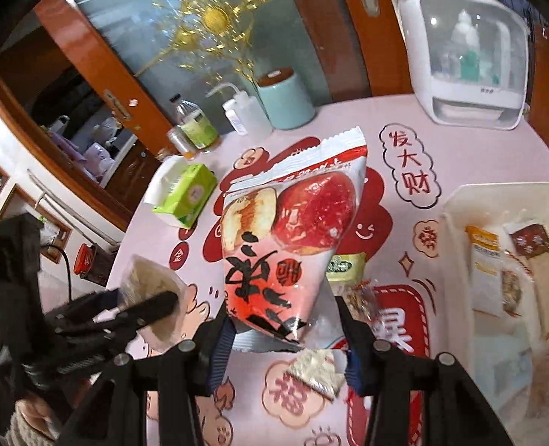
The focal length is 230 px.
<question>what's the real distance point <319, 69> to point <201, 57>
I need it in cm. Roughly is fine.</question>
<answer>31 cm</answer>
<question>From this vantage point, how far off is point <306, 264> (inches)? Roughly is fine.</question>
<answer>3 in</answer>
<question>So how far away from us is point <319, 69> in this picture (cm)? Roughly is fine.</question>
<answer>50 cm</answer>
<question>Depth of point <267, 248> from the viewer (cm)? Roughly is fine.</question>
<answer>9 cm</answer>
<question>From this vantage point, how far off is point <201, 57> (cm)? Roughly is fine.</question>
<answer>48 cm</answer>
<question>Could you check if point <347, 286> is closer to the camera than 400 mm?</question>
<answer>yes</answer>
